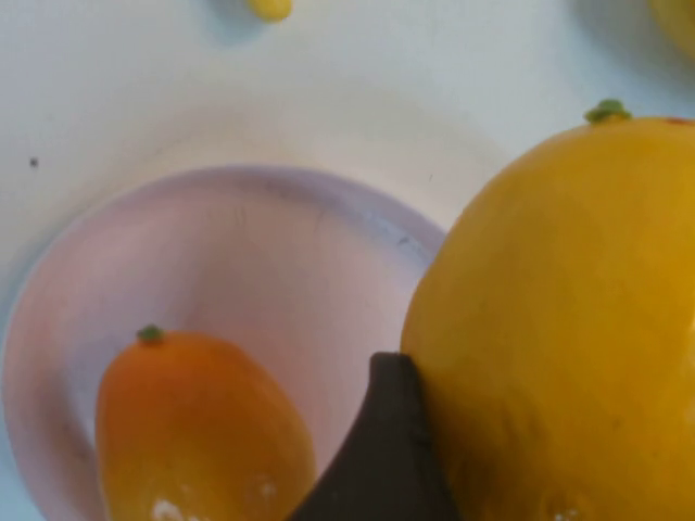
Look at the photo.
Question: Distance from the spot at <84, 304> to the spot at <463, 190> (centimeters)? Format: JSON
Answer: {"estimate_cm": 13.9}

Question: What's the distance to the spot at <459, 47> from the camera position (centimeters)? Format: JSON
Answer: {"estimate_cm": 20.4}

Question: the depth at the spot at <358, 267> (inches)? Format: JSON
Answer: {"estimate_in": 8.8}

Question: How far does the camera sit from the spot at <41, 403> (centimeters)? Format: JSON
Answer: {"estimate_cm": 24.3}

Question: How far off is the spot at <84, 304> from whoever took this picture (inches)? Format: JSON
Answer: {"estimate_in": 9.3}

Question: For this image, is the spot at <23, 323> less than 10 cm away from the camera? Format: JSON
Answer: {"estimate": false}

